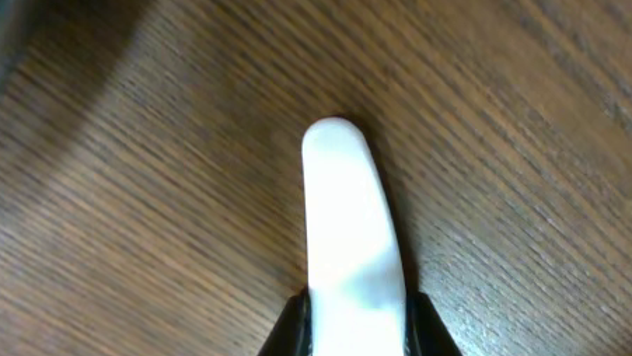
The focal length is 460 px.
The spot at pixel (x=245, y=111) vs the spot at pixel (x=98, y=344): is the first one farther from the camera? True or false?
False.
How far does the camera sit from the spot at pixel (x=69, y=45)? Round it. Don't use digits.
Eight centimetres.
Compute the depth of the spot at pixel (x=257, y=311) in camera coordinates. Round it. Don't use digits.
Ten centimetres.
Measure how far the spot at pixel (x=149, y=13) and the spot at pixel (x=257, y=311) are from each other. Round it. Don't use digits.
Six centimetres.
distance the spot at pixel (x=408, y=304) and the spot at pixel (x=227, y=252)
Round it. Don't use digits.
Four centimetres.
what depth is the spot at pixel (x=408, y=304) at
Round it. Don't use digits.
Nine centimetres.
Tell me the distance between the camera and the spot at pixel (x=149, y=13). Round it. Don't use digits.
Eight centimetres.
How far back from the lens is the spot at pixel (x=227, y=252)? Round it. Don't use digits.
Ten centimetres.
